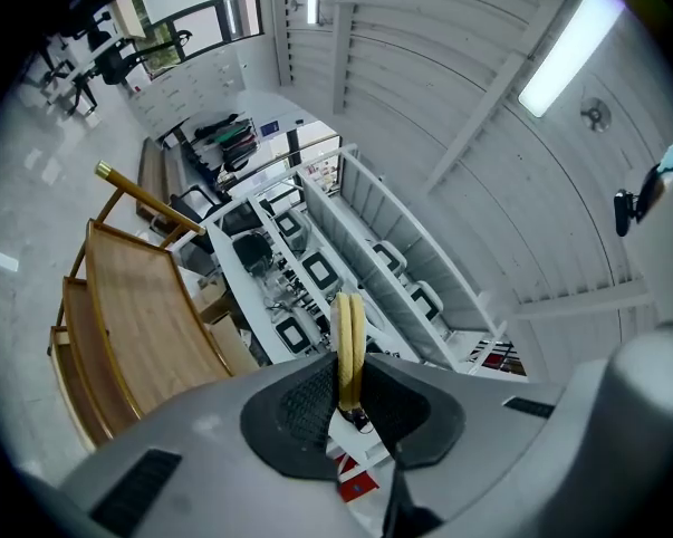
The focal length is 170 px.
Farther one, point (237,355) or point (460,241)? Point (460,241)
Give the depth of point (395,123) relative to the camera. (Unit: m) Roughly 1.6 m
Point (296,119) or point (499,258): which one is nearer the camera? Point (499,258)
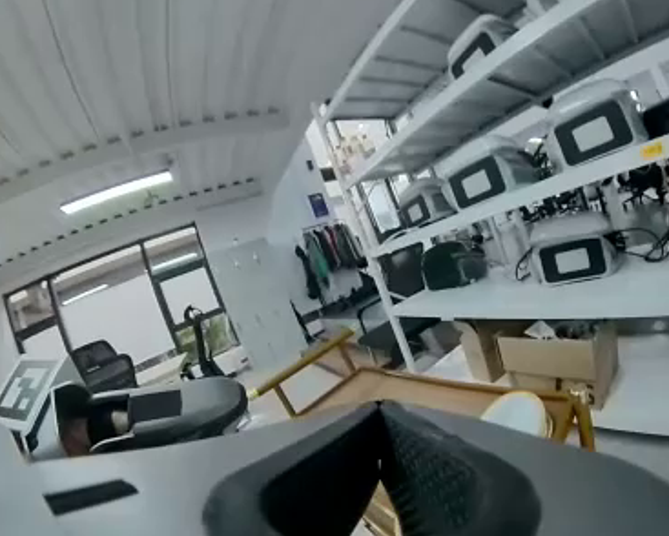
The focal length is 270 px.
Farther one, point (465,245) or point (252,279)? Point (252,279)
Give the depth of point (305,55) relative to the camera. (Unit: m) Roughly 2.2 m
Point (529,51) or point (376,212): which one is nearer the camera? Point (529,51)
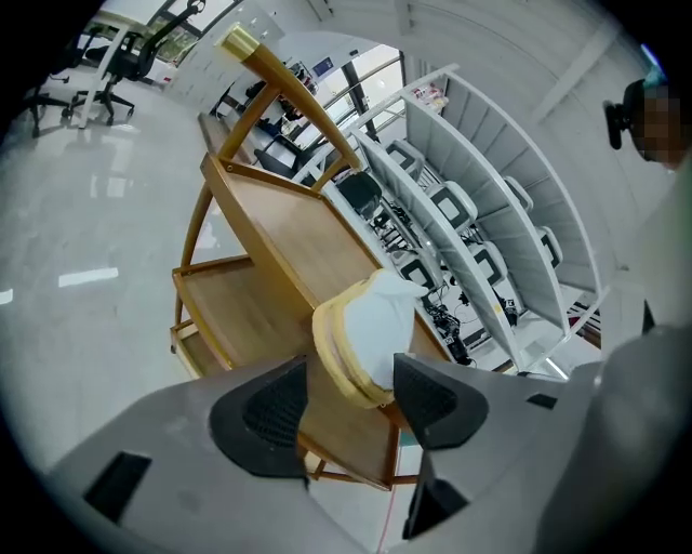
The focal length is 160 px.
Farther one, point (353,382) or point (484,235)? Point (484,235)
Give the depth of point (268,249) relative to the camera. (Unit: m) Roughly 0.1 m
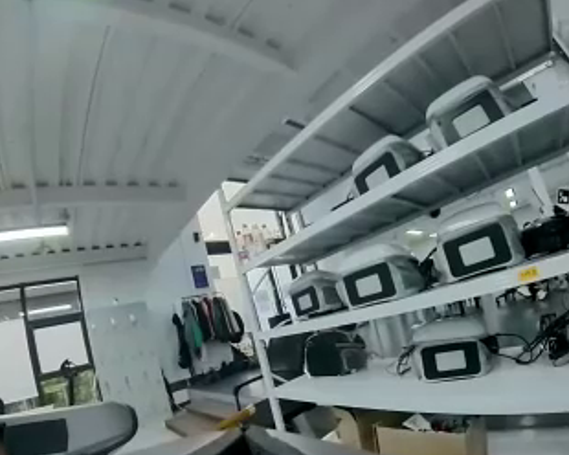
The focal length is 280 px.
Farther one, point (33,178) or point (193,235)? Point (193,235)
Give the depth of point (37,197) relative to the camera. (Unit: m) Roughly 2.1 m
